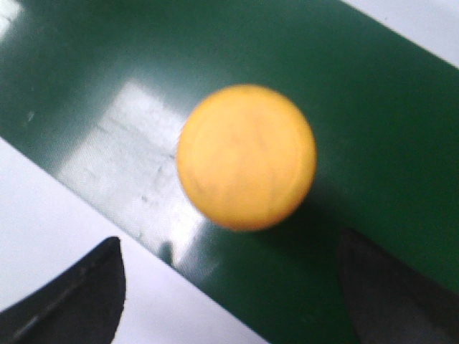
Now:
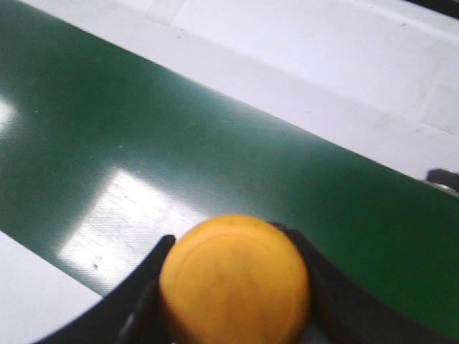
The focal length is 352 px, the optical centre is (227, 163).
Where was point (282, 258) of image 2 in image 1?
moved
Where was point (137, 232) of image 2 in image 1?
[166, 151]
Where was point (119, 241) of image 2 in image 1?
[143, 159]
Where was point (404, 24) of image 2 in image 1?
out of view
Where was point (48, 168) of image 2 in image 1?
[55, 58]
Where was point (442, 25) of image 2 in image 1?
out of view
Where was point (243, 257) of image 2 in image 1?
moved
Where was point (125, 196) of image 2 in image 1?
[153, 104]
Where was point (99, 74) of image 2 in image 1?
out of view
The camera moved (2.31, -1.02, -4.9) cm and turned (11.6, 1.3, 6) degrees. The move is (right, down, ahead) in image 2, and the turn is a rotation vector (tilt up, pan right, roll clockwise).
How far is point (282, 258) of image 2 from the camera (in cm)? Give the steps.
In image 1: it moved, so can't triangulate
Estimated depth ≈ 8.6 cm
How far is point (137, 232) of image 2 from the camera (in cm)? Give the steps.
In image 1: (166, 151)
Lens distortion: small
Corrected for the turn = (166, 151) rotated by (-11.6, -1.3, -6) degrees = (160, 230)
Parallax in x = 160 - 137 = 23 px
Pixels from centre = 160 - 227 = -67 px
Depth = (focal length × move right - pixels from centre × move ahead) / parallax = (352 × 2.31 - (-67) × (-4.9)) / 23 = (813.12 - 328.3) / 23 = 484.82 / 23 = 21.1 cm
